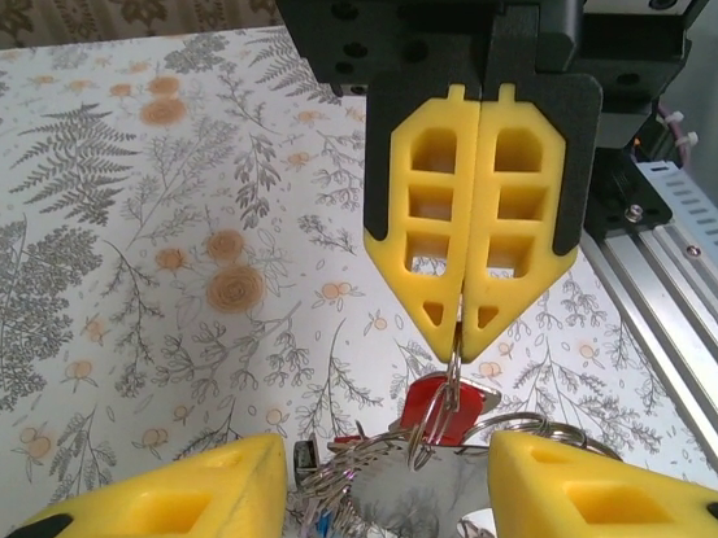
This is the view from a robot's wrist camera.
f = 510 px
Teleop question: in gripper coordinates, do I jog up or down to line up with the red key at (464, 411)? down
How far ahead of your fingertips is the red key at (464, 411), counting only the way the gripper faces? 42 mm
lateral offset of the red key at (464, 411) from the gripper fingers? 22 mm right
